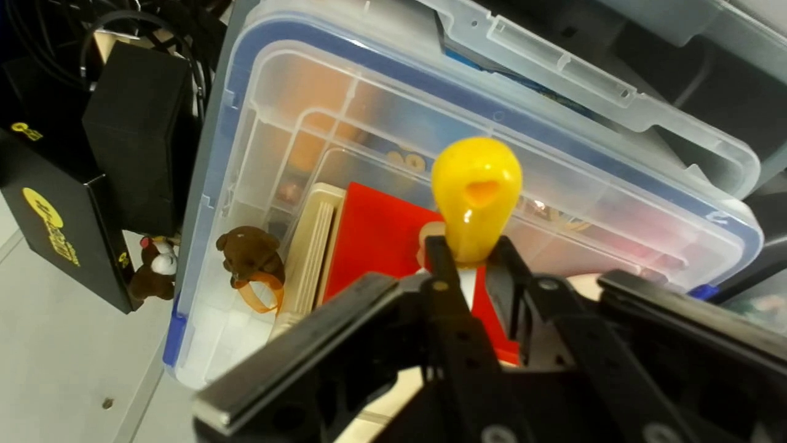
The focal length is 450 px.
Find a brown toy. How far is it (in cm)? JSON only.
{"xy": [154, 275], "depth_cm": 51.5}
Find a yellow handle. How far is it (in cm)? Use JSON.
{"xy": [476, 171], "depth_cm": 14.6}
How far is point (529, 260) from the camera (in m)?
0.34
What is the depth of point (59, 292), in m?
1.05
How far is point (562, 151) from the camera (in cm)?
27.2
